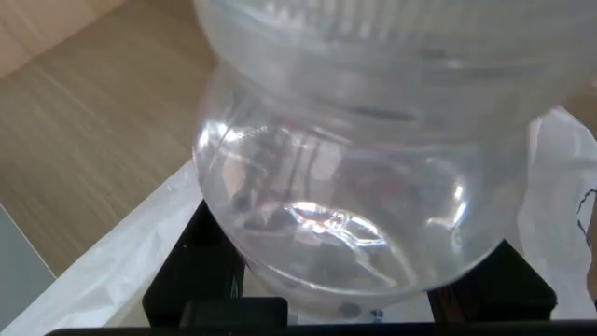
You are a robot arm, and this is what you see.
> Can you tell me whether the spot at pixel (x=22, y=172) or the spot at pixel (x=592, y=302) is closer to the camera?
the spot at pixel (x=592, y=302)
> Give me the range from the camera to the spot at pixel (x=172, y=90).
0.386 m
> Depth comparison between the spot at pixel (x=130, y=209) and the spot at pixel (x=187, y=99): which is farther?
the spot at pixel (x=187, y=99)
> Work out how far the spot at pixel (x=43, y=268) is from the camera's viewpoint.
0.270 m
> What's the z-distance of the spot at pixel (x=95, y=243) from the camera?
0.279 m
